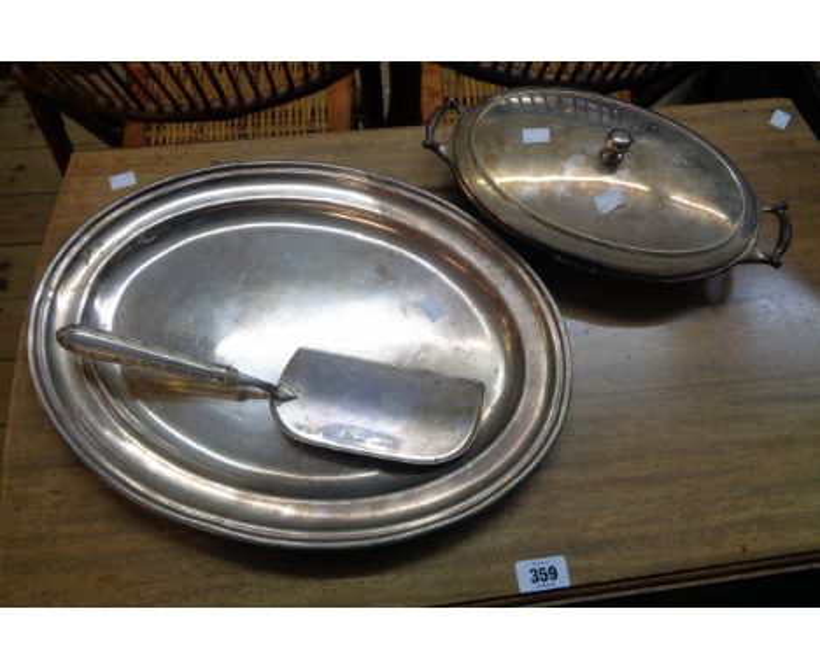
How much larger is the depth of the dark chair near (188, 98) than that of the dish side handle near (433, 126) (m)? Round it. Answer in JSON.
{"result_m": 0.18}
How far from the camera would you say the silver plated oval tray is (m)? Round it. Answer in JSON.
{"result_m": 0.76}
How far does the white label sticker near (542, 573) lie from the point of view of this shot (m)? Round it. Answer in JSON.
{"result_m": 0.68}
